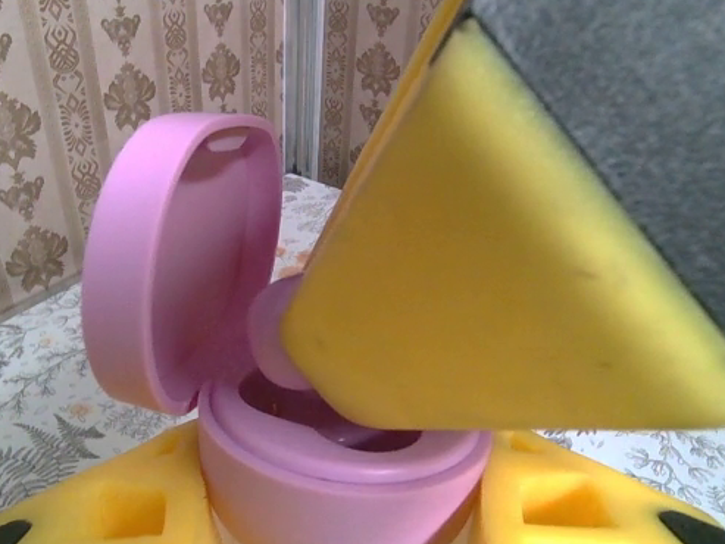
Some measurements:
Farther one, pixel <22, 47> or pixel <150, 360>? Answer in a sentence. The farther one is pixel <22, 47>.
Farther one, pixel <196, 359> or pixel <147, 169>? Answer in a sentence. The farther one is pixel <196, 359>.
Farther one, pixel <252, 205> or the pink charging case at <334, 484>? Answer in a sentence. The farther one is pixel <252, 205>.
